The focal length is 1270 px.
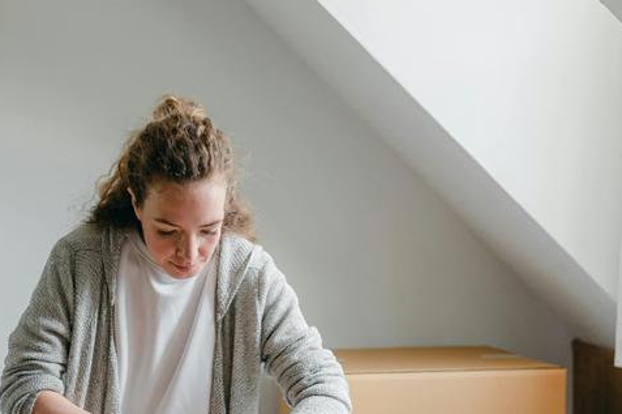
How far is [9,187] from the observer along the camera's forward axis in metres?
2.95

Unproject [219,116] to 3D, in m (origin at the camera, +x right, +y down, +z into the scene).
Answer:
(-0.22, -0.21, 3.01)

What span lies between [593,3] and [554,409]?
2.75ft

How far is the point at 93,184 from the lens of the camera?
296 cm

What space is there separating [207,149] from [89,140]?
1235 millimetres

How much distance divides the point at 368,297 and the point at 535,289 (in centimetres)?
40

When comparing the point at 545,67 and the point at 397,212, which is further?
the point at 397,212

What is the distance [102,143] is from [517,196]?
1.00 meters

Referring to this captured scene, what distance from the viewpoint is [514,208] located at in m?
2.62

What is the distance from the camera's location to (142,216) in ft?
6.08

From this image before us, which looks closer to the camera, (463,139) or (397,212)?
(463,139)

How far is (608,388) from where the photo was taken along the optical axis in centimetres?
296

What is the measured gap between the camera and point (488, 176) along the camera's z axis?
8.42ft

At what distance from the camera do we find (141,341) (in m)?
1.93

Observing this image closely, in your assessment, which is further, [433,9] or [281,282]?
[433,9]

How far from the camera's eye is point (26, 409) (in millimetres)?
1769

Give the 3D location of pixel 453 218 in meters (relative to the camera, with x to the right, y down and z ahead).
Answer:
(0.34, 0.03, 3.12)

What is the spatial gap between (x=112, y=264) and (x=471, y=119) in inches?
35.9

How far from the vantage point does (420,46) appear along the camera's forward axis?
2.47m

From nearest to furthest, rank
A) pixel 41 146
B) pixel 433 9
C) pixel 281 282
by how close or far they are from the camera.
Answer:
1. pixel 281 282
2. pixel 433 9
3. pixel 41 146

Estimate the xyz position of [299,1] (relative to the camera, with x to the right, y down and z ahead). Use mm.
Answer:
(-25, -401, 2535)

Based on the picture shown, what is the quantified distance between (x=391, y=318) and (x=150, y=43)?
0.87 meters

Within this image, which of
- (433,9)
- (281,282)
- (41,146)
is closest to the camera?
(281,282)
